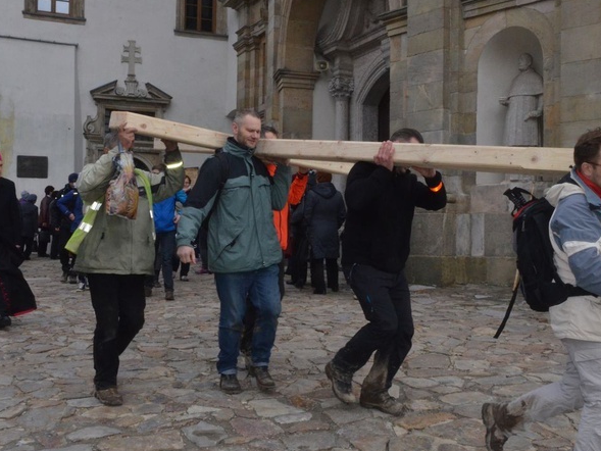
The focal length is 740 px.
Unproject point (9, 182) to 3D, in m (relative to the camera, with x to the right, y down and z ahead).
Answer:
(-3.02, -0.45, 7.65)

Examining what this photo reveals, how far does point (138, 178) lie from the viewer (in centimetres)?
479

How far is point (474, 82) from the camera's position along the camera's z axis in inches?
438

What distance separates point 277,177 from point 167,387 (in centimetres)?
162

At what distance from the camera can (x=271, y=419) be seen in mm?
4315

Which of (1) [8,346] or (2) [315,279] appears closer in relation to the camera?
(1) [8,346]

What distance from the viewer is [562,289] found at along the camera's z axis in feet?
10.2

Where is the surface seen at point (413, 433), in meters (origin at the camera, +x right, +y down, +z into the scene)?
(0.63, 1.16, 4.09)

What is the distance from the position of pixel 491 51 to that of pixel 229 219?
304 inches

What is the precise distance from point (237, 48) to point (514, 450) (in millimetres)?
18579

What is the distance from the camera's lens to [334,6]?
16.9 metres

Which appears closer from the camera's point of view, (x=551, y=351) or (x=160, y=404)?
(x=160, y=404)

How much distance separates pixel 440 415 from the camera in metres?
4.41

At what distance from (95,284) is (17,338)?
2.75m

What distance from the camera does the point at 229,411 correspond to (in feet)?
14.6

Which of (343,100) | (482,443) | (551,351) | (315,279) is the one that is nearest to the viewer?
(482,443)

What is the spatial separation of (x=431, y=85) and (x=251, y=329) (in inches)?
268

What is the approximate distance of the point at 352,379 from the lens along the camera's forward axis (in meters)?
4.86

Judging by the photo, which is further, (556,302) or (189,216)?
(189,216)

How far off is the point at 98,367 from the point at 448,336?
11.6 ft

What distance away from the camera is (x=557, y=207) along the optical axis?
312 centimetres

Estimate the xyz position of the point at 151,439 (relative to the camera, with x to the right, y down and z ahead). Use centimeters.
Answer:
(-80, 114, 394)

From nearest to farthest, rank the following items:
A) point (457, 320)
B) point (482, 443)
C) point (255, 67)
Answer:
1. point (482, 443)
2. point (457, 320)
3. point (255, 67)
